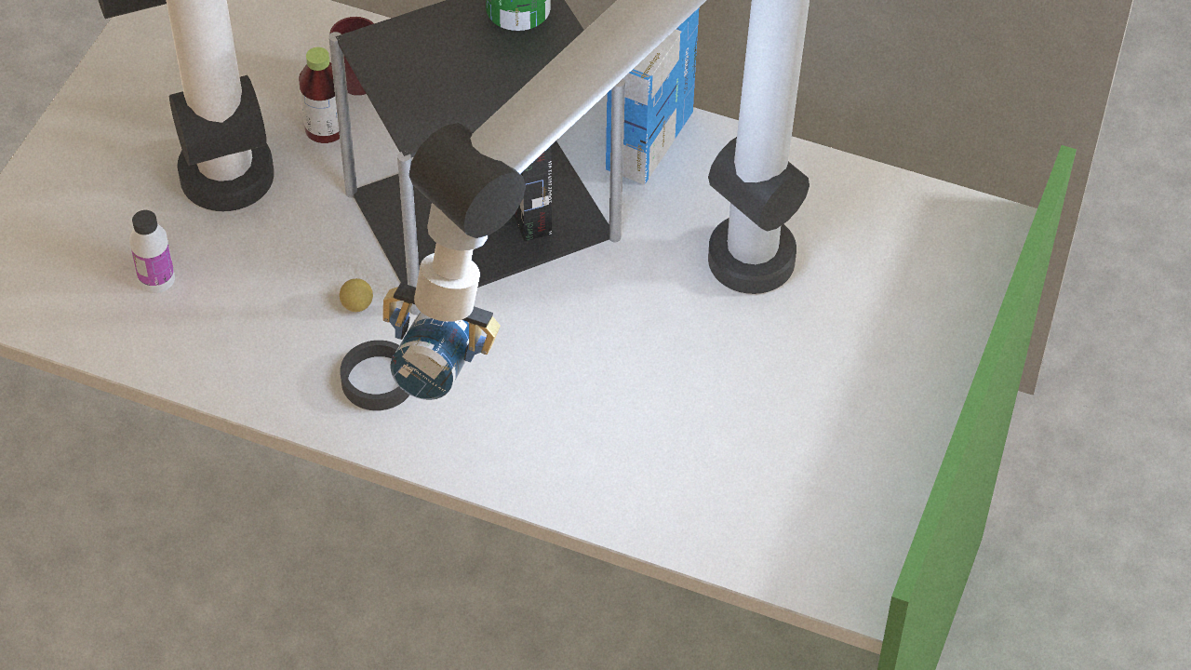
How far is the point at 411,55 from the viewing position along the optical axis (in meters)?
3.07

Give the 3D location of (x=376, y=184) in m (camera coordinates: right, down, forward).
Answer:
(-0.291, -0.199, 3.321)

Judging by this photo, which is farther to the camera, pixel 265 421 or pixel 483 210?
pixel 265 421

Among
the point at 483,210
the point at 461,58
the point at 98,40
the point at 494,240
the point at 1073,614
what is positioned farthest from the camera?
the point at 1073,614

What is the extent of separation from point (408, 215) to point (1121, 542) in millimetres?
1475

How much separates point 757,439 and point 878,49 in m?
0.82

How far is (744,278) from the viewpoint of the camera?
3197mm

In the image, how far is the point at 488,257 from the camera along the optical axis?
324.7cm

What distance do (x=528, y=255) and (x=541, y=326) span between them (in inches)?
4.42

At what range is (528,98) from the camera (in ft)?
8.79

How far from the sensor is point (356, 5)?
4023 mm

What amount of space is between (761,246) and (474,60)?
1.440 ft

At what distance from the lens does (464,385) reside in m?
3.13

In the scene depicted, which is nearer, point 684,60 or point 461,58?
point 461,58

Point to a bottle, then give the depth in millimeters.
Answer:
[318,97], 3302 millimeters

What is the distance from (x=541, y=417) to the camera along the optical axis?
10.176 feet

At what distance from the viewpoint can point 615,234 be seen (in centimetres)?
326.0

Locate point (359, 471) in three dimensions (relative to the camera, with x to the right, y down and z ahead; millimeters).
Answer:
(-289, 167, 3066)
